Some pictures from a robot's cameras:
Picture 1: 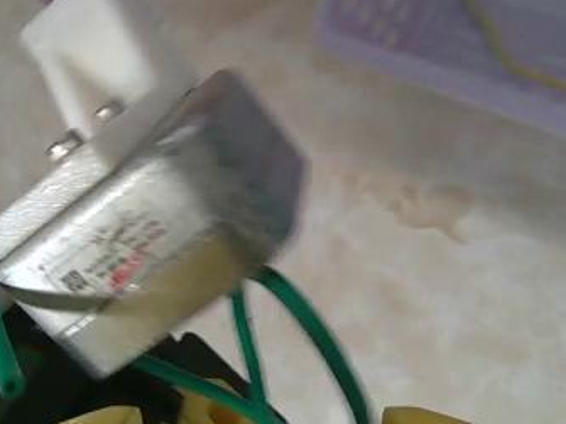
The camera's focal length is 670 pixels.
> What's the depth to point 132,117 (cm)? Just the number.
9.5
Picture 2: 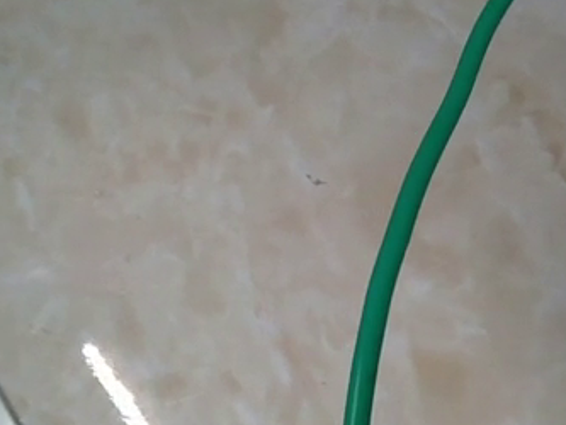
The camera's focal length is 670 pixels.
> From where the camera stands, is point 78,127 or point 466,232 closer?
point 466,232
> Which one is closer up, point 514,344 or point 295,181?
point 514,344
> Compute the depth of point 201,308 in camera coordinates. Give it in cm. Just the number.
31.0
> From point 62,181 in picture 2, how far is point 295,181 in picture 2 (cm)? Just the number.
11.8
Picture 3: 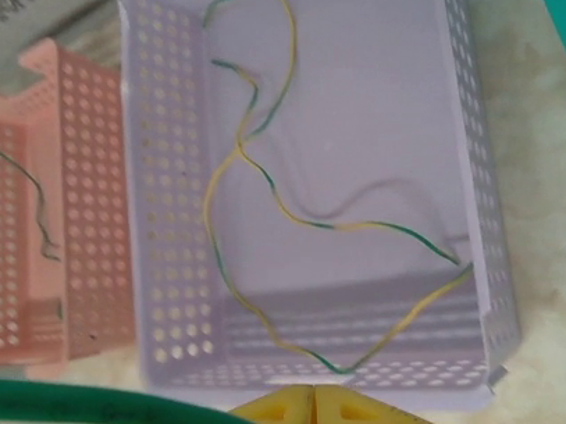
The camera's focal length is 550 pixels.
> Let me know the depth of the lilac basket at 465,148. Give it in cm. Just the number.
26.2
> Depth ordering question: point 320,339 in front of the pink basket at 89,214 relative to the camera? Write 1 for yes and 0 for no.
1
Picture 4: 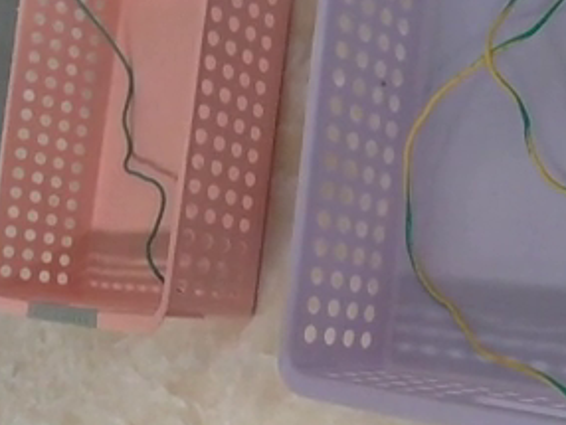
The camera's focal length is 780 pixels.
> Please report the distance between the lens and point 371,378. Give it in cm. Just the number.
38.1
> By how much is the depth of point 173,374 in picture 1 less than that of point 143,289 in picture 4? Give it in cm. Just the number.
44.9
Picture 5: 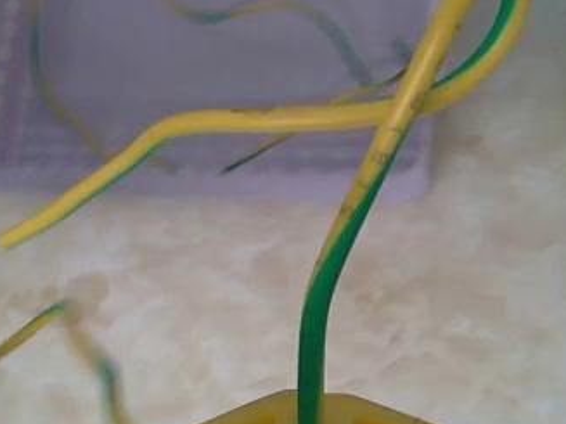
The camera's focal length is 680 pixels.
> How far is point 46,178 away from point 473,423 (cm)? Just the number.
21.3
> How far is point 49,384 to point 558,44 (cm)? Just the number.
31.0
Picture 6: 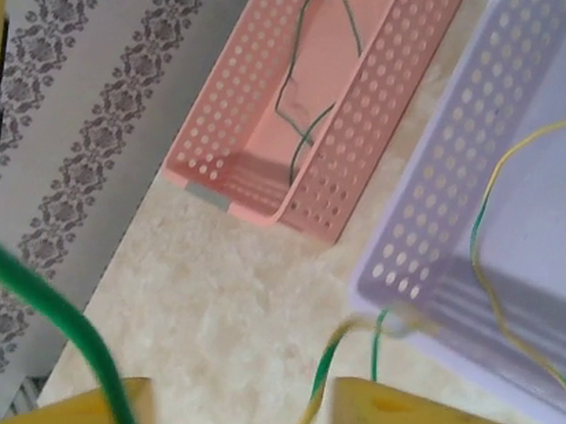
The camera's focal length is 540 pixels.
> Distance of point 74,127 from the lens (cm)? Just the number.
72.7
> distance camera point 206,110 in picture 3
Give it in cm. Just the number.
48.2
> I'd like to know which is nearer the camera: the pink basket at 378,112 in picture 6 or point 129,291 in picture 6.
pink basket at 378,112 in picture 6
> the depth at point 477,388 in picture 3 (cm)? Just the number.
25.0
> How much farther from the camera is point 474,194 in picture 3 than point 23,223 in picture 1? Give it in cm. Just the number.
16.5
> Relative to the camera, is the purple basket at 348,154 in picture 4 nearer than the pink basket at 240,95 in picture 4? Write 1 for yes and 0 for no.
1
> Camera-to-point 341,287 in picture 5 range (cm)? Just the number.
33.0
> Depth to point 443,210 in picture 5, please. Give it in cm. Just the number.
32.3
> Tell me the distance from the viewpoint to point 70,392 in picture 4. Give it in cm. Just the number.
62.6
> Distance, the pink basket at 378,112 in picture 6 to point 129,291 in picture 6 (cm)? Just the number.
39.2
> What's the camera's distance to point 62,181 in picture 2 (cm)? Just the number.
34.6
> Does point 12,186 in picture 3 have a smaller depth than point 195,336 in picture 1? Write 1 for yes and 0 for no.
0
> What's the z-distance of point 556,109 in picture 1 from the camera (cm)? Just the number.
24.5
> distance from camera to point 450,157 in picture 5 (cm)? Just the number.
32.7
